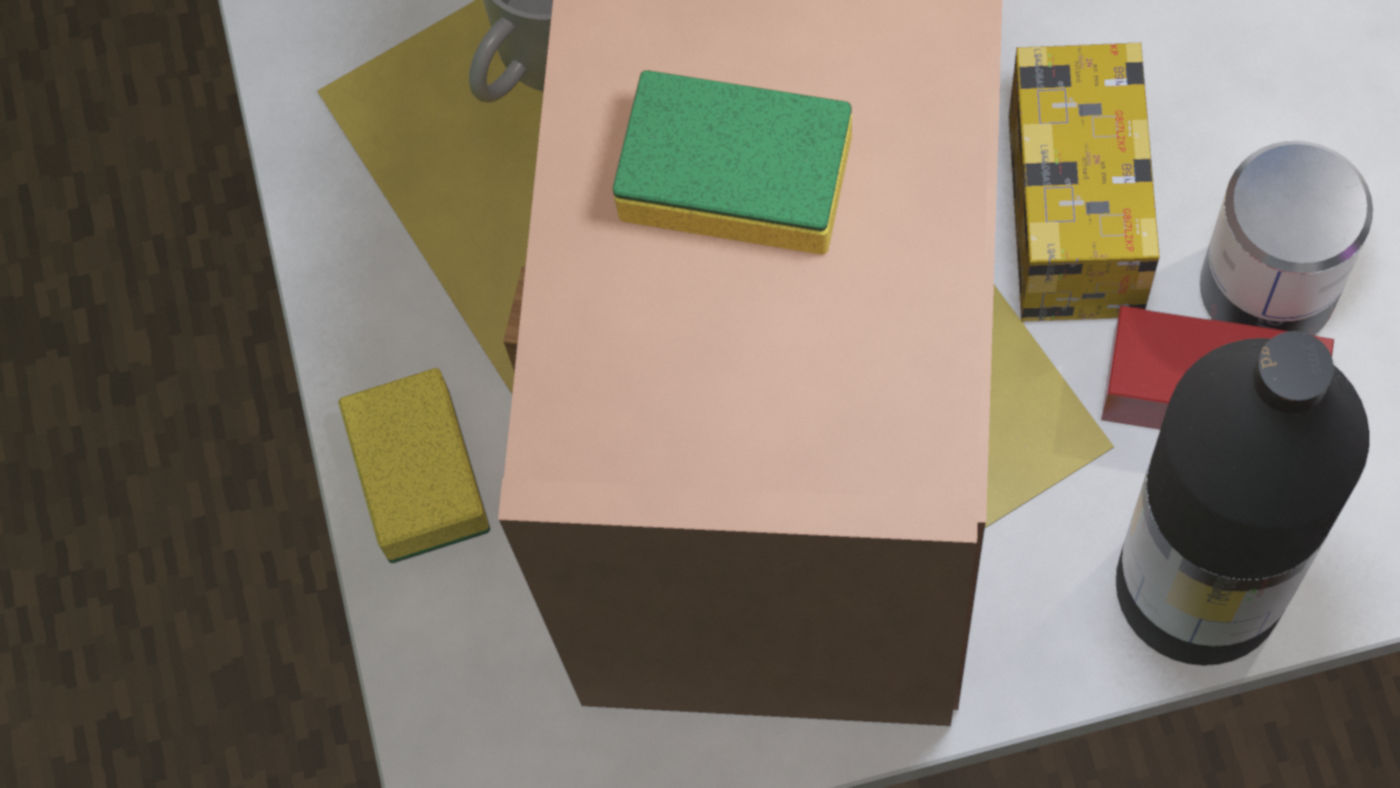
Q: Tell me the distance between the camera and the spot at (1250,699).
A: Along the camera's viewing axis, the spot at (1250,699) is 2.1 metres out.
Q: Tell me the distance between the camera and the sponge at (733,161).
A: Along the camera's viewing axis, the sponge at (733,161) is 1.0 metres out.
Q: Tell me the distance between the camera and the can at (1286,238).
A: Along the camera's viewing axis, the can at (1286,238) is 1.2 metres out.
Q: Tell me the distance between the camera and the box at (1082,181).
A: Along the camera's viewing axis, the box at (1082,181) is 1.3 metres out.
